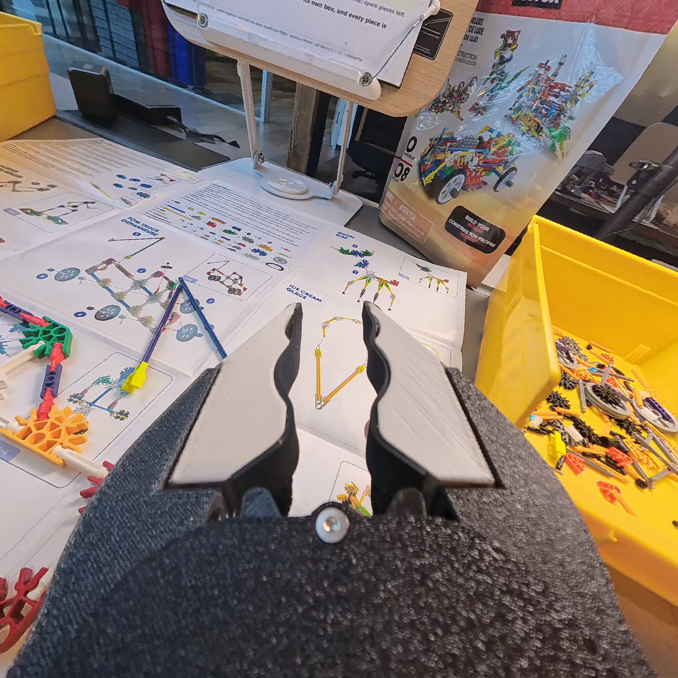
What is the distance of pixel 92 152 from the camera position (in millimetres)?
381

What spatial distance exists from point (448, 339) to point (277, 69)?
356mm

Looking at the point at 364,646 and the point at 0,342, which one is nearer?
the point at 364,646

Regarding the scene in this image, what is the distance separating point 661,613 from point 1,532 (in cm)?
33.7

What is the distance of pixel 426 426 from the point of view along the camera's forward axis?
7.5cm

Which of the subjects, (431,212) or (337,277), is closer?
(337,277)

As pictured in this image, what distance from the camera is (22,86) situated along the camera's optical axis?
14.33 inches

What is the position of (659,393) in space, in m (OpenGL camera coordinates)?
(0.333, -0.057, -0.308)

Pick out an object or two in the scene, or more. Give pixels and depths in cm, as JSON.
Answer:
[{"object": "instruction sheet", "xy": [251, 243], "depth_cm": 33.1}]

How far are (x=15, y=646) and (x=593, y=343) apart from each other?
0.500 m

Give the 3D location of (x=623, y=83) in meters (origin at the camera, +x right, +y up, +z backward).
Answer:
(0.234, 0.210, -0.241)

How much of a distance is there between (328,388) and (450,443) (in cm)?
14.9

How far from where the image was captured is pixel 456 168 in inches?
14.12

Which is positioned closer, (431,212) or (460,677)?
(460,677)

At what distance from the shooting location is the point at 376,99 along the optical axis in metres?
0.317

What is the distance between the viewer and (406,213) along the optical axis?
421mm

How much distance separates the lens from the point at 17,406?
158mm

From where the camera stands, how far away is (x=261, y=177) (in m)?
0.463
